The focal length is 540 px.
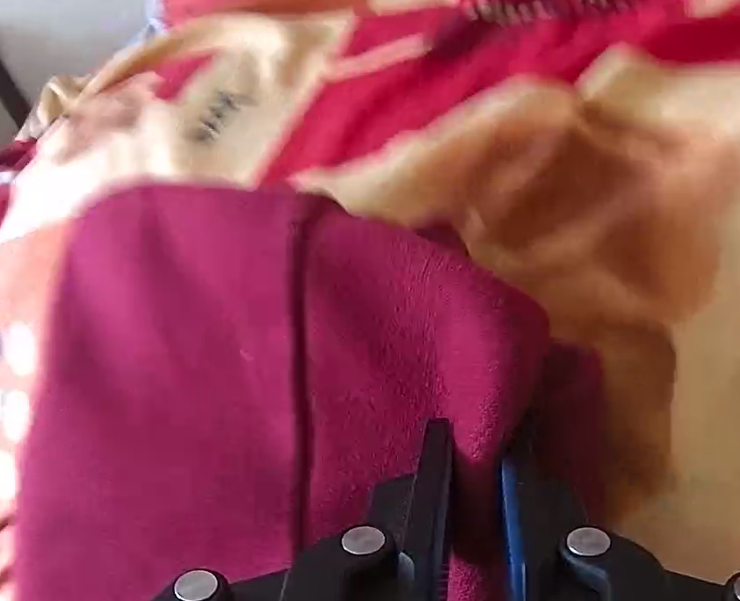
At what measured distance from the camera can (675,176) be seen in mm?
153

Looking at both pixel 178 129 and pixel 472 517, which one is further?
pixel 178 129

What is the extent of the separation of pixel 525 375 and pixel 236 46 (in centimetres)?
36.7

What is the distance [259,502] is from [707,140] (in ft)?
0.601

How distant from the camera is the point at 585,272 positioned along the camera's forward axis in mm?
147

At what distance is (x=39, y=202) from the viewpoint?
13.86 inches

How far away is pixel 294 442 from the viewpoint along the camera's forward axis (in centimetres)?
12.1

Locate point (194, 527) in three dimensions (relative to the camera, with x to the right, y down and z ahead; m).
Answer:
(-0.047, 0.056, 0.124)

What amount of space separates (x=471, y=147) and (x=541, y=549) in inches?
6.02

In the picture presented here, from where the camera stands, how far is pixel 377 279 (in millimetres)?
122

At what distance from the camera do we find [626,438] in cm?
12.7

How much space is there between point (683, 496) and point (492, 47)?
241 mm

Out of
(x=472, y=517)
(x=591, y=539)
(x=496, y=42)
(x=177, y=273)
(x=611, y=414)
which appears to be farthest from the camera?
(x=496, y=42)

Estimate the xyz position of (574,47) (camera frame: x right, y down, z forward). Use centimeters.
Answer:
(9.4, -12.4, 22.7)

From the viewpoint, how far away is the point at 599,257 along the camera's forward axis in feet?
0.484

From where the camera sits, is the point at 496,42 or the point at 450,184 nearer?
the point at 450,184

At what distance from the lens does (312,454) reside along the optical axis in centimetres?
12.0

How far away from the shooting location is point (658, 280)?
14.3 cm

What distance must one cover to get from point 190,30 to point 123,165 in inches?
6.58

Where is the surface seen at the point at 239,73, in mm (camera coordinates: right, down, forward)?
(-97, -155, 348)

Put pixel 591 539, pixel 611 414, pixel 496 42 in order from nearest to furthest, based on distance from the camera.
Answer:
pixel 591 539 < pixel 611 414 < pixel 496 42

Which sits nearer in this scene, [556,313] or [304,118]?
[556,313]

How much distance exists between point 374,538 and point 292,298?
6.4 centimetres
